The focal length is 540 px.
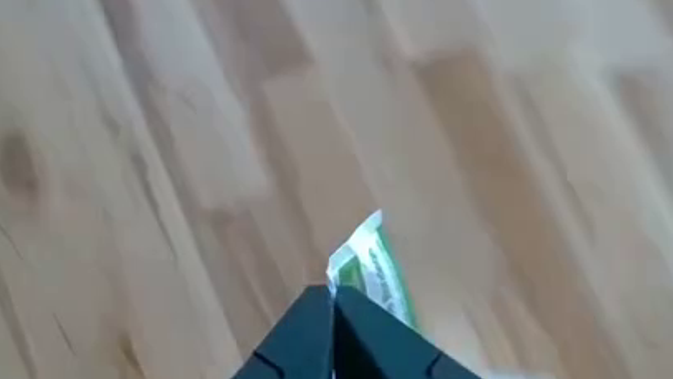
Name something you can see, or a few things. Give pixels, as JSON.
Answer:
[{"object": "pale greenish-white strip wrapper", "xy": [367, 267]}]

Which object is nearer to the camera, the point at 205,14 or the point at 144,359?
the point at 144,359

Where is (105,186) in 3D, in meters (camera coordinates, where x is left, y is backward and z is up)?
(0.110, -0.246, 0.002)

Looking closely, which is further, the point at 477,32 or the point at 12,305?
the point at 477,32

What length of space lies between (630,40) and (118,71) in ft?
0.841

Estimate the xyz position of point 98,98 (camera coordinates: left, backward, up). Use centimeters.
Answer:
(11.6, -25.3, 4.4)

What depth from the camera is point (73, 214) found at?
24.2cm

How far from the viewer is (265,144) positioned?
0.258 m

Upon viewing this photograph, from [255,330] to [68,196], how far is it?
108 mm

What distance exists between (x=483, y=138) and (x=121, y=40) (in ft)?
0.603

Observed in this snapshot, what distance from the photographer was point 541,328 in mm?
257

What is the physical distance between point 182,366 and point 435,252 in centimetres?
12.8

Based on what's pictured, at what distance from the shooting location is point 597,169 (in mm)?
274

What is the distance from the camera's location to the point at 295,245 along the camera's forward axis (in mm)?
251

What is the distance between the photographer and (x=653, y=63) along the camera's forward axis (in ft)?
0.942

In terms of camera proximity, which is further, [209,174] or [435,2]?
[435,2]

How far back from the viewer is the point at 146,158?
25.0cm

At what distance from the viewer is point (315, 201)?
0.256m
